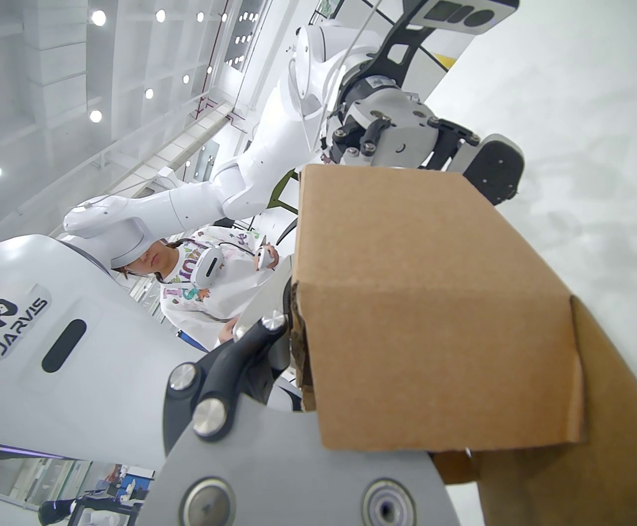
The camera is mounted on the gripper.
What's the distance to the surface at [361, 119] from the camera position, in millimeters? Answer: 190
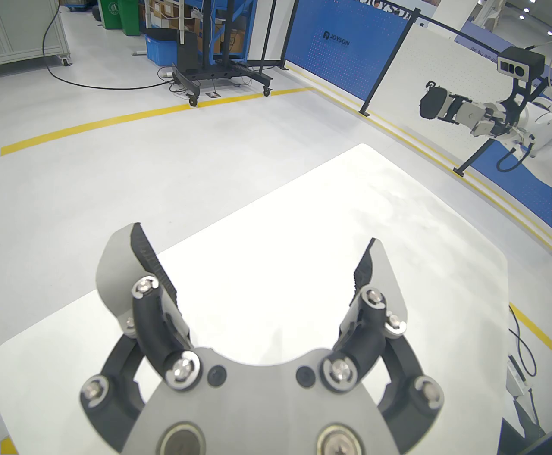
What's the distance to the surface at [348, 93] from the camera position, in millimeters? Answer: 2856
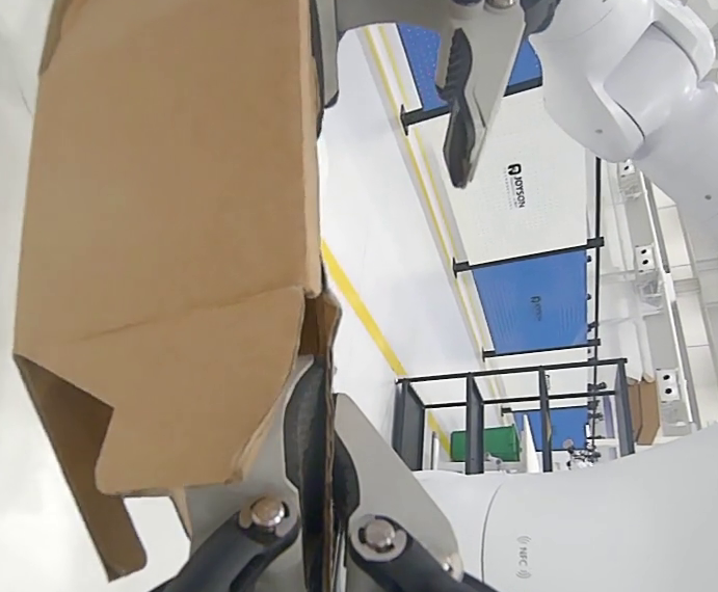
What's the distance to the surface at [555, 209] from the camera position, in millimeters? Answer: 3667
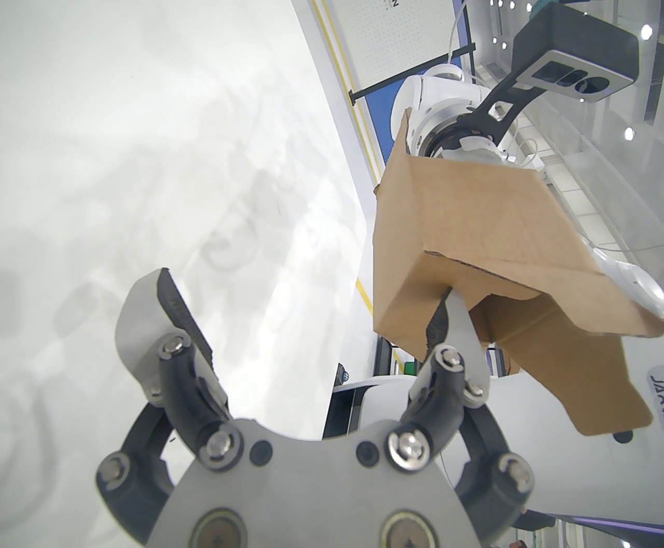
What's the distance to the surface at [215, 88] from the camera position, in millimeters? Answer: 256
